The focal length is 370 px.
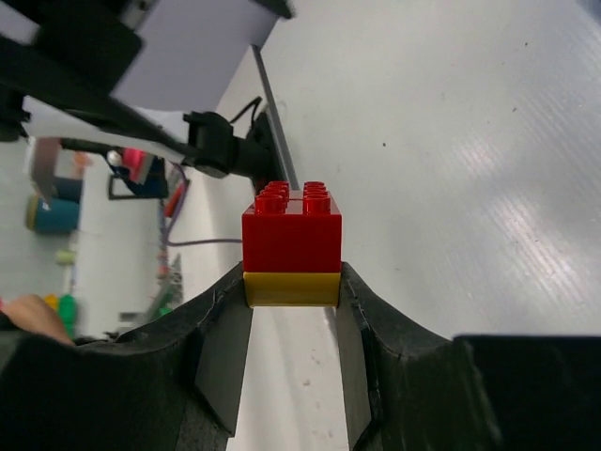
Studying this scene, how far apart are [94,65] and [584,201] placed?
324 mm

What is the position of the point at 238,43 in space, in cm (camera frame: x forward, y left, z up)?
(76.1, 14.3, 37.4)

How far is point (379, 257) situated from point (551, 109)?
205 millimetres

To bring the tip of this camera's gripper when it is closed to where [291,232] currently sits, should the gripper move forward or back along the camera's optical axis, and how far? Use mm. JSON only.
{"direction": "back", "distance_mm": 32}

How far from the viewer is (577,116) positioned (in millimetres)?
262

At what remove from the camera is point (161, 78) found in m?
0.788

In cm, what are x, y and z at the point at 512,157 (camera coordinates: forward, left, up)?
(29.7, -16.6, 5.4)

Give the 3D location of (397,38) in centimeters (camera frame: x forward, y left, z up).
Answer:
(42.3, -10.4, 21.4)

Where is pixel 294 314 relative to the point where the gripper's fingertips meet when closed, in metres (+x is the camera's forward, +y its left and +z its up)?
(0.363, 0.013, -0.107)

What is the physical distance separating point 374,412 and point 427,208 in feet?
1.050

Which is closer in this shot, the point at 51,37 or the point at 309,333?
the point at 51,37

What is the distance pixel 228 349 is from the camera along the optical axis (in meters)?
0.101

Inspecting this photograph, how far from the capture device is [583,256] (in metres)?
0.248

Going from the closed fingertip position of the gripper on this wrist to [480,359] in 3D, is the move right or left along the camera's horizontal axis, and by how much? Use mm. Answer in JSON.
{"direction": "right", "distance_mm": 20}

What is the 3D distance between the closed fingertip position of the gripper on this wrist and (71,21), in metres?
0.174

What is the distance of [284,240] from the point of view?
11.8 cm

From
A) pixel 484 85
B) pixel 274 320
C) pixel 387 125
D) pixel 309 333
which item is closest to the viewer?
pixel 484 85

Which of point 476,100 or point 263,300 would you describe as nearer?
point 263,300

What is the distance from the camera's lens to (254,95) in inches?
28.15

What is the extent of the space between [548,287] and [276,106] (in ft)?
1.694

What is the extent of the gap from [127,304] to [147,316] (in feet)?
4.703

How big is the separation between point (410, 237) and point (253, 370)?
0.376 meters

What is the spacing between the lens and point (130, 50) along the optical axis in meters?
0.215

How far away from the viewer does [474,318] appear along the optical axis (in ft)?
0.999

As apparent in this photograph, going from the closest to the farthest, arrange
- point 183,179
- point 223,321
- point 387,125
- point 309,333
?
point 223,321 → point 387,125 → point 309,333 → point 183,179

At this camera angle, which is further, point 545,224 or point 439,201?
point 439,201

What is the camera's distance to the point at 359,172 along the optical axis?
1.464 feet
